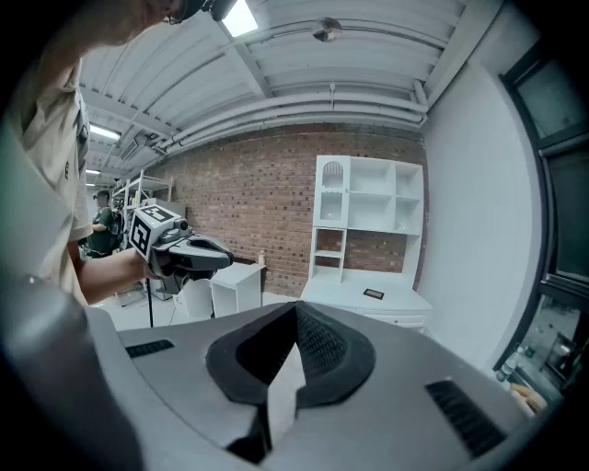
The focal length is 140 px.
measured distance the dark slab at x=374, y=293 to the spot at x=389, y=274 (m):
0.49
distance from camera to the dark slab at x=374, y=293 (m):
1.00
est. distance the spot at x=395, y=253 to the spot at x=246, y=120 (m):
2.41
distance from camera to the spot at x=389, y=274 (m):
1.31
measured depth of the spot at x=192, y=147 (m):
1.97
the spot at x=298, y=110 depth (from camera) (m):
1.26
